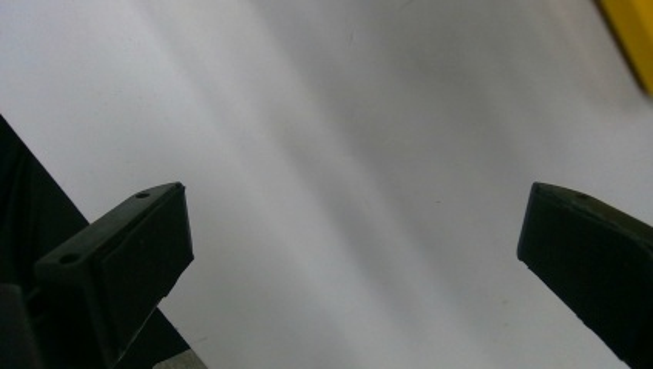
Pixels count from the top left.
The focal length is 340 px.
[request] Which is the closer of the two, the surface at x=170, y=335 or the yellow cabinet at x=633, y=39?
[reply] yellow cabinet at x=633, y=39
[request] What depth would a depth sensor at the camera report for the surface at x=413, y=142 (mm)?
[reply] 186
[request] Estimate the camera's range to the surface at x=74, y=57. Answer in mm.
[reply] 178
